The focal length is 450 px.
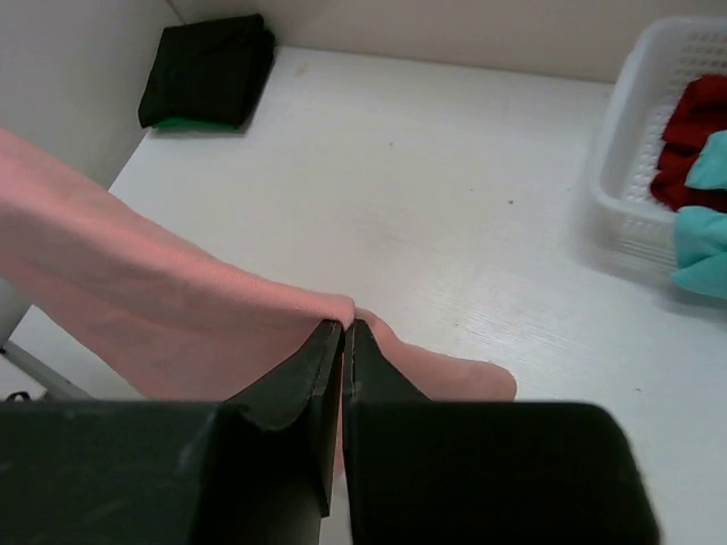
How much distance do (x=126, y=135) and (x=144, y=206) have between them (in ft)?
0.684

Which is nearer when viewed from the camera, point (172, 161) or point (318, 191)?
point (318, 191)

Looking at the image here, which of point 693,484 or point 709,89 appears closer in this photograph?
point 693,484

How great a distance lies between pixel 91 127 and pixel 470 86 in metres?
0.701

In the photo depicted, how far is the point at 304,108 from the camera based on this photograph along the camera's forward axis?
2.492 ft

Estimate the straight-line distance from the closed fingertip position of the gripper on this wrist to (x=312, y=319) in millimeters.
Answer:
16

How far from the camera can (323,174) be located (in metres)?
0.693

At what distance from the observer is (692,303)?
0.477 metres

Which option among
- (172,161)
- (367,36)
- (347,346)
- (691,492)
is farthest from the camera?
(172,161)

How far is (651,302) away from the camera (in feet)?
1.604

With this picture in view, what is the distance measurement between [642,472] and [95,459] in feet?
1.731

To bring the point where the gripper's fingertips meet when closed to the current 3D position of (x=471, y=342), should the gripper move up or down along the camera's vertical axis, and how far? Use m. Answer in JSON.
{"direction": "down", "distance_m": 0.058}

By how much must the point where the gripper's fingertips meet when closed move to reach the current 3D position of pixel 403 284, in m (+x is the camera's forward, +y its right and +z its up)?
(0.434, 0.058, 0.010)

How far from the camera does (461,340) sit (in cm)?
53.3

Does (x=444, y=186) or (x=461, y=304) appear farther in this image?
(x=444, y=186)

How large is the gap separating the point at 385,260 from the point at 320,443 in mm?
518

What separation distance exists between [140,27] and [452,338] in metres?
0.871

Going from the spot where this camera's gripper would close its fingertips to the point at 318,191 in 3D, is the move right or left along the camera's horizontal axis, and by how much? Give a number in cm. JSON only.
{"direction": "left", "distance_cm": 6.3}

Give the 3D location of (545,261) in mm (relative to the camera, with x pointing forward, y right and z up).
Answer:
(540, 222, 21)

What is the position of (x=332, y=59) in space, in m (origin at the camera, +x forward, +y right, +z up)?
(0.786, -0.056, 0.391)

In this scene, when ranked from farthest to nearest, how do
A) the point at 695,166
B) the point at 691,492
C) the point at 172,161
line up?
the point at 172,161 > the point at 695,166 > the point at 691,492

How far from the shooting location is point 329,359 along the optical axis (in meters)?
0.107

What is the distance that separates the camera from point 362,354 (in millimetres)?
108

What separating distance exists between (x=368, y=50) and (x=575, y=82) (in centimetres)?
33.3

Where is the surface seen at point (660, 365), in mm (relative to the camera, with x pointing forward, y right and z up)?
(463, 312, -90)

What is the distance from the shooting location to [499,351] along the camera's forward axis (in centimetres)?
51.6

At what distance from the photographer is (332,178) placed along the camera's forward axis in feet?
2.248
